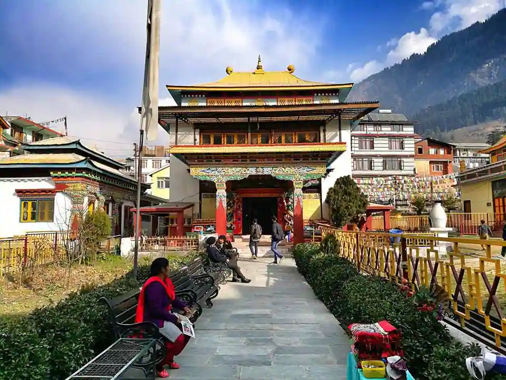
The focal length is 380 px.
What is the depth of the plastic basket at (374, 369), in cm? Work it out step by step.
Opposite edges: (362, 369), (385, 369)
Actual span ≈ 18.2 cm
Apparent span = 385 - 362 = 23 px
Depth = focal length * actual span / apparent span = 380 * 18.2 / 23 = 300.7 cm
